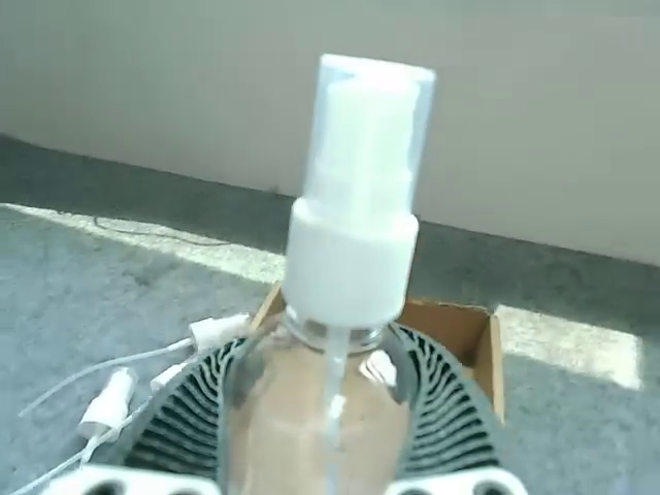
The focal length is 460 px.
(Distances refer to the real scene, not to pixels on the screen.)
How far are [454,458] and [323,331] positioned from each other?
0.034 m

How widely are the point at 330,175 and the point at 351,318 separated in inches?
1.15

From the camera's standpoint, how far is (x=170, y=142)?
21.18 inches

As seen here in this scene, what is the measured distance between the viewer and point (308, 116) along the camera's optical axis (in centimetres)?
46.1

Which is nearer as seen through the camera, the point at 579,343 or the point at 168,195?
the point at 579,343

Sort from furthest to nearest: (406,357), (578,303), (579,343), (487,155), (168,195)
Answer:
1. (168,195)
2. (487,155)
3. (578,303)
4. (579,343)
5. (406,357)

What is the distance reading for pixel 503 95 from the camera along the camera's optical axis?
1.276ft

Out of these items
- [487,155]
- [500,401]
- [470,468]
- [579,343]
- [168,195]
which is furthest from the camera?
[168,195]

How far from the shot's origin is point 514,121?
39.7 centimetres

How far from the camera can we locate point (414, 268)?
414 mm

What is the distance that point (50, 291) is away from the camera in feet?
1.248

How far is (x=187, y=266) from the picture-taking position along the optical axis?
16.11 inches

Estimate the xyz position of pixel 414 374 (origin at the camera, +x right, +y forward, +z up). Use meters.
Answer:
(0.016, 0.102, -0.028)

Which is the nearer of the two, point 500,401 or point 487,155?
point 500,401

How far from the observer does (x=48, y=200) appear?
0.501m

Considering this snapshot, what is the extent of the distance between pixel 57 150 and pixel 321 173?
64.5cm

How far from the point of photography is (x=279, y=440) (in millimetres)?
93

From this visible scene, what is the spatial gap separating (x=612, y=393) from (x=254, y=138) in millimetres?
393

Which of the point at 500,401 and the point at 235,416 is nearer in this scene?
the point at 235,416

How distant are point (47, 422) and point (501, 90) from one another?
405mm

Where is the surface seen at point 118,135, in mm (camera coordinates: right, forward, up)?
(-268, 560, 135)

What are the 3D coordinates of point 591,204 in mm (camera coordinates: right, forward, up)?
(220, 412, 38)

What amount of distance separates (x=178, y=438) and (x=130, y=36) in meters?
0.509
